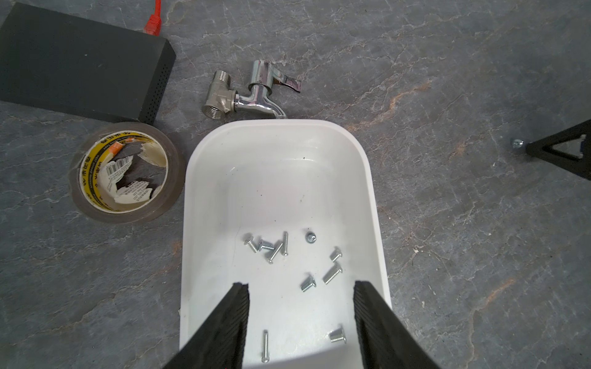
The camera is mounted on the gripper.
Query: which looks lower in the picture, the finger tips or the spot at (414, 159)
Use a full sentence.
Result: In the picture, the finger tips appear lower than the spot at (414, 159).
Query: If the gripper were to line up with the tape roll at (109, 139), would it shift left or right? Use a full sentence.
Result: From the hand's current position, the tape roll at (109, 139) is to the left.
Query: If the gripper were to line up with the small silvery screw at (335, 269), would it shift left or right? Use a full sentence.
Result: From the hand's current position, the small silvery screw at (335, 269) is to the right.
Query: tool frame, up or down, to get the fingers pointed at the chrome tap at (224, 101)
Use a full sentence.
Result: In the tool frame, the vertical direction toward the chrome tap at (224, 101) is up.
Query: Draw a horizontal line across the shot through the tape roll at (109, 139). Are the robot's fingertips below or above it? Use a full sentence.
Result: In the shot, the robot's fingertips are below the tape roll at (109, 139).
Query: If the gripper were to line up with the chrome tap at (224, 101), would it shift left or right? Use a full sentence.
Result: From the hand's current position, the chrome tap at (224, 101) is to the left.
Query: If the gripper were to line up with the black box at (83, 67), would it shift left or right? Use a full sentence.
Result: From the hand's current position, the black box at (83, 67) is to the left.
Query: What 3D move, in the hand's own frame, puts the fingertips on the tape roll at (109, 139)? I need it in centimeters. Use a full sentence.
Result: The fingertips will meet the tape roll at (109, 139) after a gripper-frame move of 19.6 centimeters to the left, 2.6 centimeters up and 14.6 centimeters forward.
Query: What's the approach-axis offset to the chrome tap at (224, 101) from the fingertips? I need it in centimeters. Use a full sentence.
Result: The forward distance from the fingertips along the gripper's axis to the chrome tap at (224, 101) is 18.5 centimeters.
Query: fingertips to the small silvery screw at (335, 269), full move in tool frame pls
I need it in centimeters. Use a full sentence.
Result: The TCP reaches the small silvery screw at (335, 269) after a tool-frame translation of 4.1 centimeters to the right, 9.8 centimeters down and 9.8 centimeters forward.
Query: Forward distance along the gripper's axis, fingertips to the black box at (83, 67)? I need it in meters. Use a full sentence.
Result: The fingertips would draw even with the black box at (83, 67) after a forward move of 0.182 meters.
